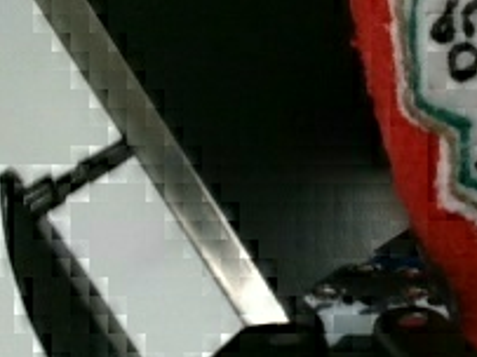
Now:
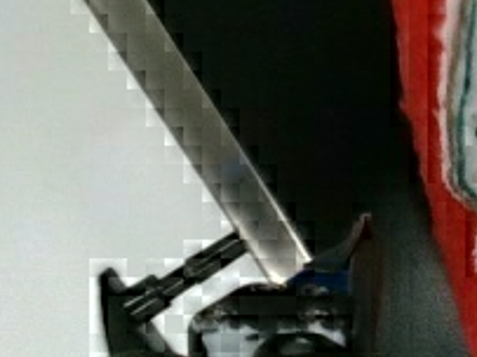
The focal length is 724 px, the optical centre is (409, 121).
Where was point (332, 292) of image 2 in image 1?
on the gripper
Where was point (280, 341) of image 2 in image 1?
on the gripper
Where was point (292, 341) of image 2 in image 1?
on the gripper
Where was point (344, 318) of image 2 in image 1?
on the gripper
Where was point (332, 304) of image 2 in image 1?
on the gripper
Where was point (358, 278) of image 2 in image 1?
on the gripper
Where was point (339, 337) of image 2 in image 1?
on the gripper
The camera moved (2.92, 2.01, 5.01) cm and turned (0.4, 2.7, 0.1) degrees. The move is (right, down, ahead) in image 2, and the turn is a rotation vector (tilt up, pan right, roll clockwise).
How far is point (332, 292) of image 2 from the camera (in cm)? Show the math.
In image 1: it moves with the camera, so can't triangulate
Depth by eye: about 12.5 cm
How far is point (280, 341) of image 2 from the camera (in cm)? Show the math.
In image 1: it moves with the camera, so can't triangulate
Depth by eye: about 10.5 cm
